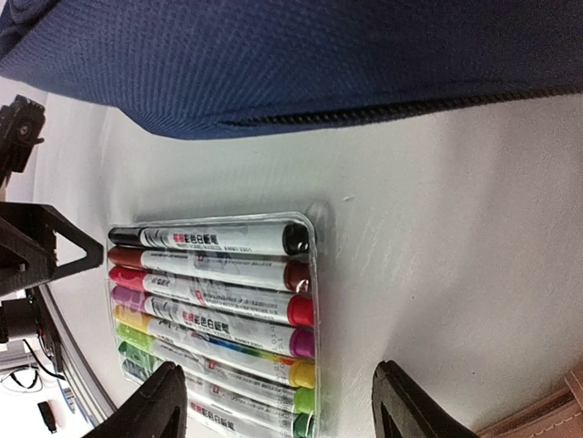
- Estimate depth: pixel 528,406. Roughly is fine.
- ~6cm
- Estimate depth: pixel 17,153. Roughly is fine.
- ~18cm
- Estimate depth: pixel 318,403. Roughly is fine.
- ~11cm
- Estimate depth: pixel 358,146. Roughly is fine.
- ~10cm
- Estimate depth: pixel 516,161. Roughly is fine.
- ~7cm
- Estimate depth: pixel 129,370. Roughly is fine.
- ~18cm
